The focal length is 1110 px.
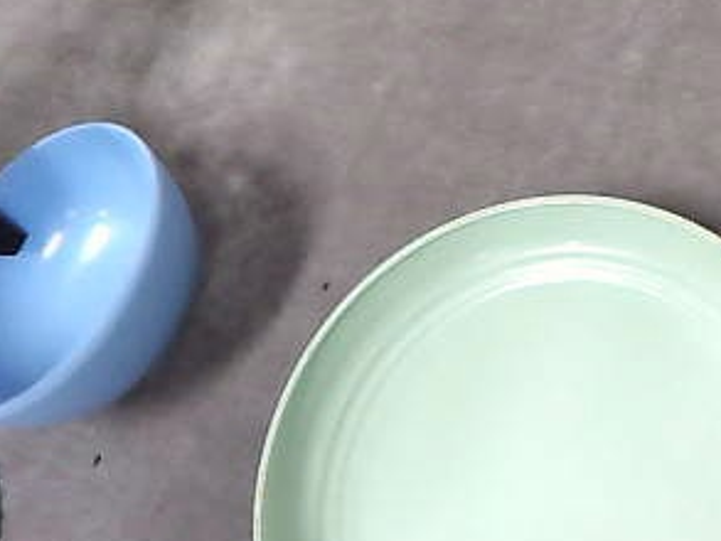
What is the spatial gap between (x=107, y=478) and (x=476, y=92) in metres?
0.222

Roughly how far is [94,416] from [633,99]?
0.860 feet

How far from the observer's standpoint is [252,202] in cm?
49.6

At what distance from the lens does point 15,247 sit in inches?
19.96

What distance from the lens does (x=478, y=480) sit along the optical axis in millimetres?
388

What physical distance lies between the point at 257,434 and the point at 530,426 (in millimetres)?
114

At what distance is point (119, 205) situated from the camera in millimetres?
504

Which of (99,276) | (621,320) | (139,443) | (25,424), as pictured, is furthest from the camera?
(99,276)

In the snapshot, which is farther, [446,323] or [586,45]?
[586,45]

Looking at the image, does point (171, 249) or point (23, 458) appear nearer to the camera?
point (171, 249)

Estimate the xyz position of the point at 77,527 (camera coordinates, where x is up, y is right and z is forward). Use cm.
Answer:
(-10.5, -11.5, 46.5)

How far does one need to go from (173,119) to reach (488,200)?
0.185m

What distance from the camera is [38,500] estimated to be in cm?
48.0

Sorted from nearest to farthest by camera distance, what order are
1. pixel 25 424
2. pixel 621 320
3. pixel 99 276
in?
pixel 621 320 → pixel 25 424 → pixel 99 276

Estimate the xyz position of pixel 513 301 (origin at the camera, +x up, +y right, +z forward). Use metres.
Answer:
(-0.011, 0.057, 0.411)

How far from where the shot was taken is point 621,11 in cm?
44.7

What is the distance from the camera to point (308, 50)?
20.54 inches

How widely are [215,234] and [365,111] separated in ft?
0.285

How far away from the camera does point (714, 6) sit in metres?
0.426

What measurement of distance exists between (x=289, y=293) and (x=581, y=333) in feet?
0.426

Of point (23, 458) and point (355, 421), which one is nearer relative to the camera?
point (355, 421)

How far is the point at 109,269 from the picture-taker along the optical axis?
50.8cm

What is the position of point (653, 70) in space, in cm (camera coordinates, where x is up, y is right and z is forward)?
(7.9, 11.5, 42.7)
